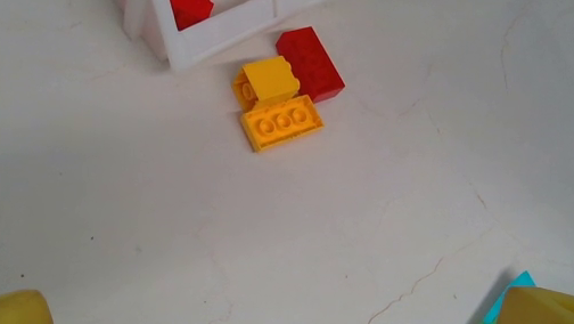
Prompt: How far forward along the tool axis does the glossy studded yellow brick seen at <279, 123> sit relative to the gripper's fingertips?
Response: Estimated 25.7 centimetres.

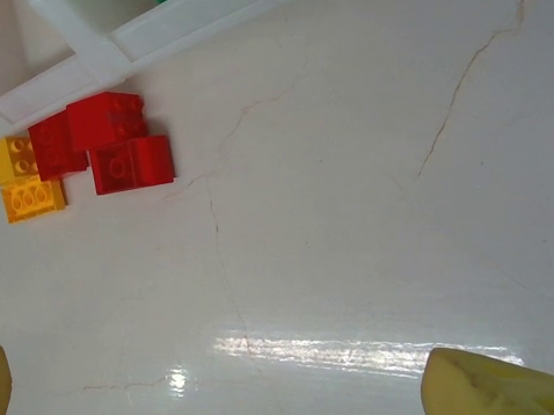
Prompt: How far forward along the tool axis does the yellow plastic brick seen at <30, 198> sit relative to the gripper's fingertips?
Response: Estimated 26.1 centimetres.

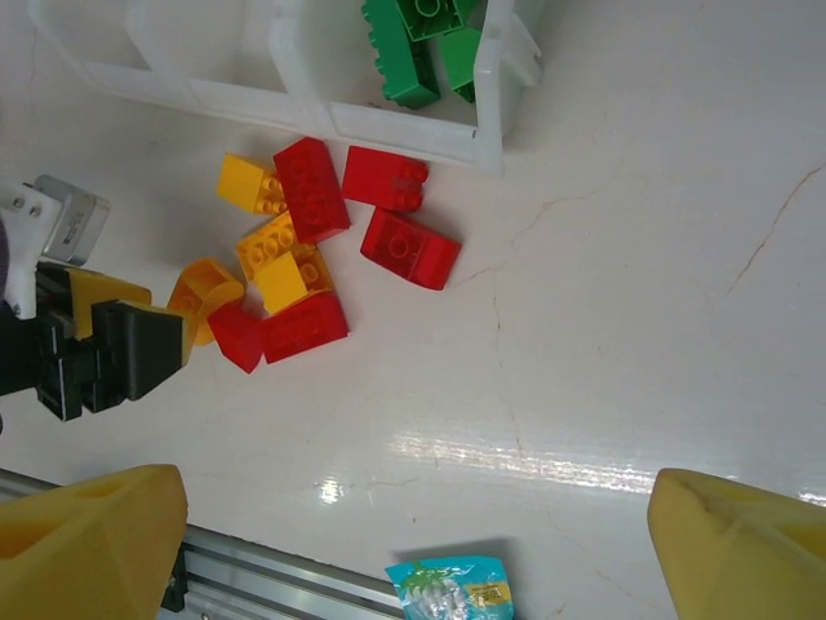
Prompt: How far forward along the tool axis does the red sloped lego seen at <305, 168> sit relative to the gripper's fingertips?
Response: Estimated 27.2 centimetres.

